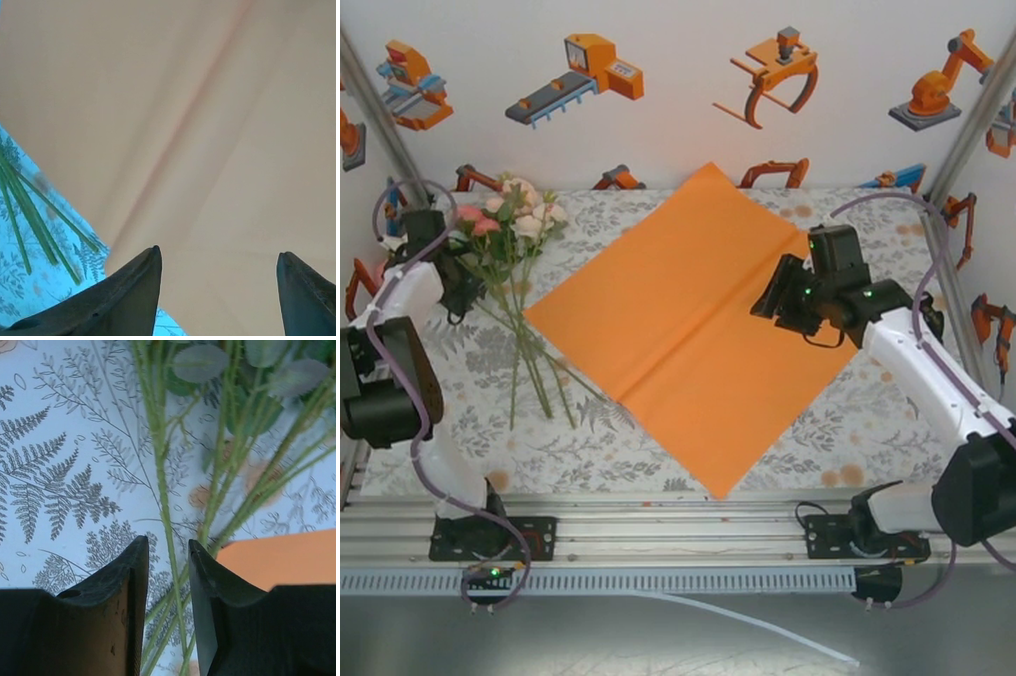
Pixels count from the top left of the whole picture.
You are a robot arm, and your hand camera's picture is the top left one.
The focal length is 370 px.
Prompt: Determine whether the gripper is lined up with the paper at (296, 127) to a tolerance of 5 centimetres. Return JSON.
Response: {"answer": false}

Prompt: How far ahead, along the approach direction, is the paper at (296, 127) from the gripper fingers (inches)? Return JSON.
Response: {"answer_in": 6.0}

